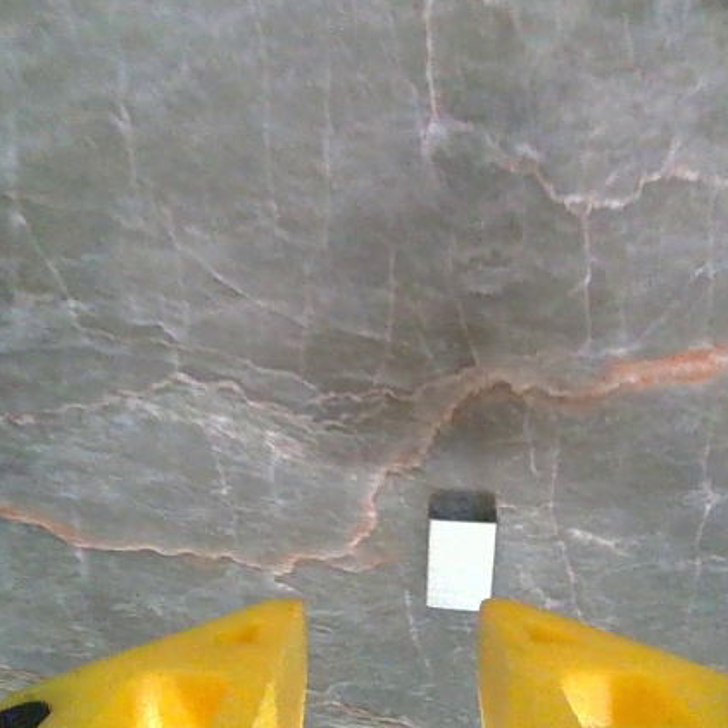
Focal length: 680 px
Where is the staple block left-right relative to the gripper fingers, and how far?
1.2 centimetres right
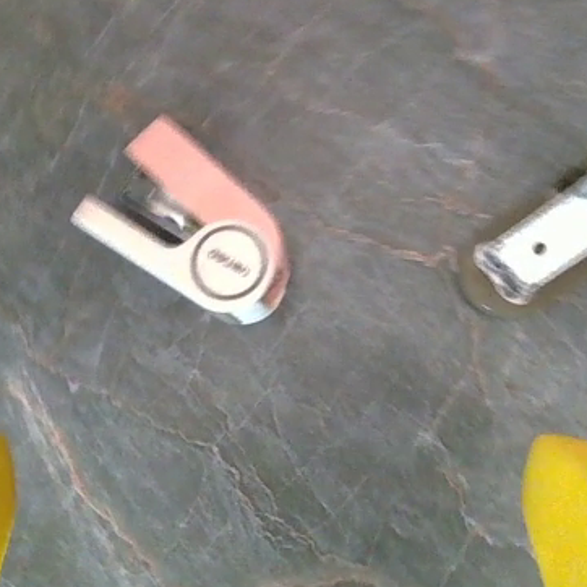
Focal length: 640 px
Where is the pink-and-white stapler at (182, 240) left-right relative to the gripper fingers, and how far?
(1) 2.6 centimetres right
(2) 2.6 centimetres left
2
